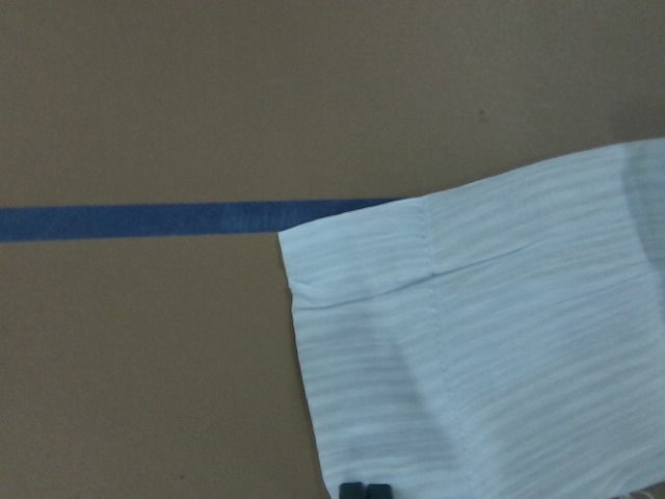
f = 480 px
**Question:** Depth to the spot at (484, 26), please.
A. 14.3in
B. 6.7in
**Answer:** B

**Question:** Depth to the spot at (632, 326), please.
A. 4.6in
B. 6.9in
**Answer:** B

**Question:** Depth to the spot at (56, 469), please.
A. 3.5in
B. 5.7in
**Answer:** B

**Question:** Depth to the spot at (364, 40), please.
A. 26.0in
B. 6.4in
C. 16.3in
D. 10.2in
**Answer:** B

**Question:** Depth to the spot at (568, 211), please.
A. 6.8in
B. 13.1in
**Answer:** A

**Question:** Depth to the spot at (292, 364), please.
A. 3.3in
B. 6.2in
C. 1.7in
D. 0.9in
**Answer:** B

